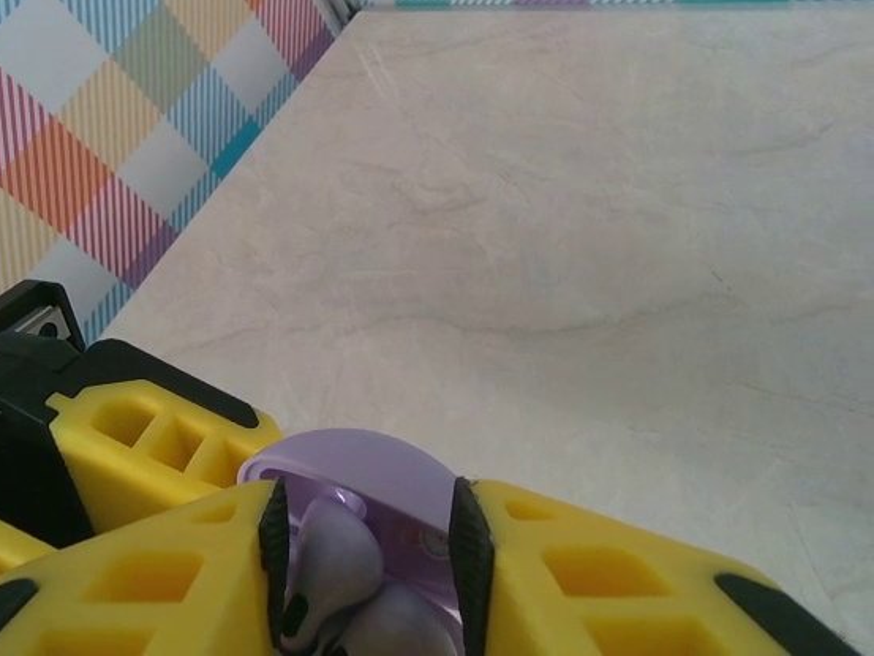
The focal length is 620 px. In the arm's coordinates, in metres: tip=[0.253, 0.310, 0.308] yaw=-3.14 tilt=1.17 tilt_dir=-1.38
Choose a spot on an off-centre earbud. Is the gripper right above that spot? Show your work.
Off-centre earbud: at (339, 561)
Going straight down, the gripper lands at: (382, 521)
Offset right in the picture ≈ -0.007 m
Offset up in the picture ≈ -0.006 m
Picture right, in the arm's axes = (cos(yaw), sin(yaw)) = (cos(-3.14), sin(-3.14)) = (-1.000, -0.002)
Picture up, in the arm's axes = (-sin(yaw), cos(yaw)) = (0.002, -1.000)
Move = offset right · picture right + offset up · picture up = -0.007 · (-1.000, -0.002) + (-0.006) · (0.002, -1.000) = (0.007, 0.006) m
New position = tip + move = (0.253, 0.310) + (0.007, 0.006) = (0.260, 0.316) m
Length of the move = √(0.007² + 0.006²) = 0.009 m
Lined up (within 0.02 m)? 0.009 < 0.02, so yes
